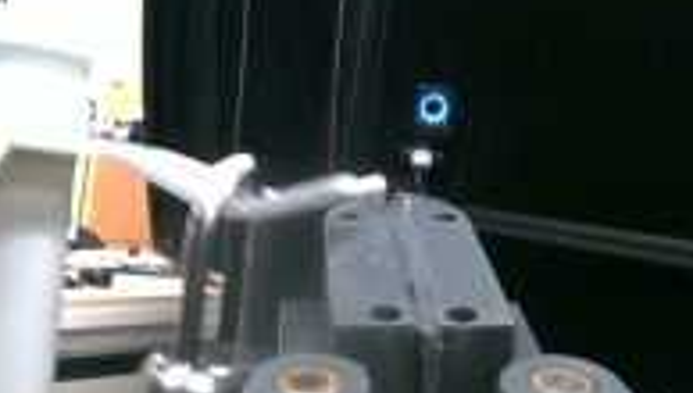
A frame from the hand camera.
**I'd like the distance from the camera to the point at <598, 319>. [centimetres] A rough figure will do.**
~125 centimetres.

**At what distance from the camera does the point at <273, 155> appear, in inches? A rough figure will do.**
~60 inches.

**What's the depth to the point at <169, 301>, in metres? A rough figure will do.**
~1.68 metres.

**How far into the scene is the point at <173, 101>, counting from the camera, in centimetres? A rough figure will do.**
~210 centimetres.

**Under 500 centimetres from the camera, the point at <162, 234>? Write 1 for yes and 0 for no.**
1

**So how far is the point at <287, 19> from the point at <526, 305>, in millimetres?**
~706 millimetres.

